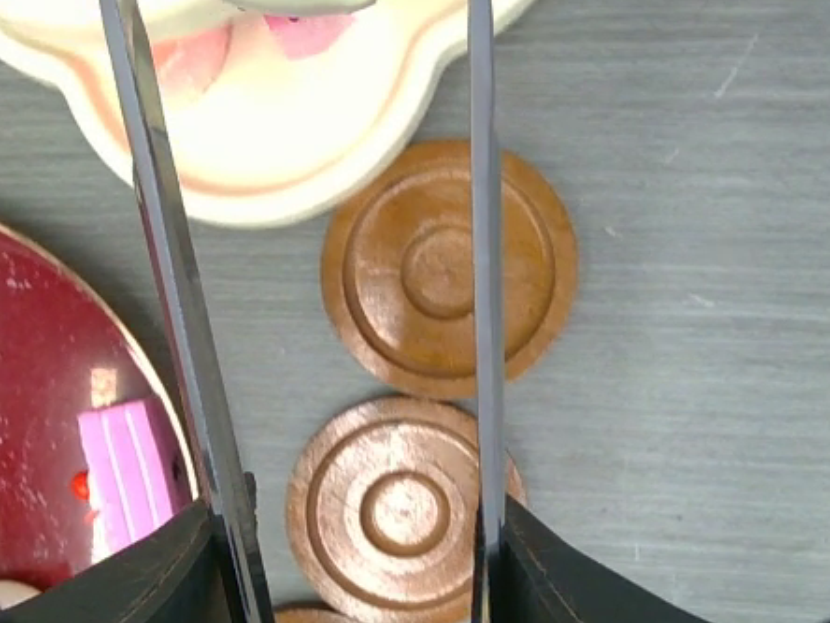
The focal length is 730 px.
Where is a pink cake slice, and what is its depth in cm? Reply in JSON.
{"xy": [131, 449], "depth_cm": 31.6}
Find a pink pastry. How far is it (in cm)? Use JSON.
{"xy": [305, 38], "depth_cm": 29.5}
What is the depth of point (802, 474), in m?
0.32
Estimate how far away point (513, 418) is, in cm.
32.7
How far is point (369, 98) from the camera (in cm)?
30.0
